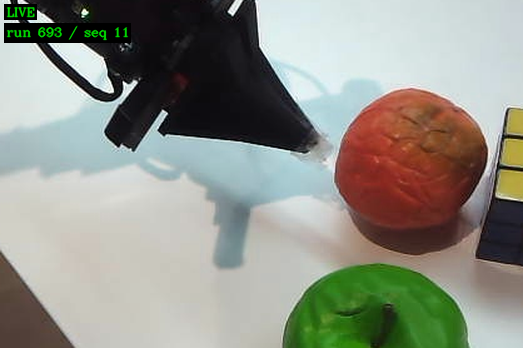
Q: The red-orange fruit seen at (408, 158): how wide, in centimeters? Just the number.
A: 6.9
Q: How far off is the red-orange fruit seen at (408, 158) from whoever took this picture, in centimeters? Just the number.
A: 27.5
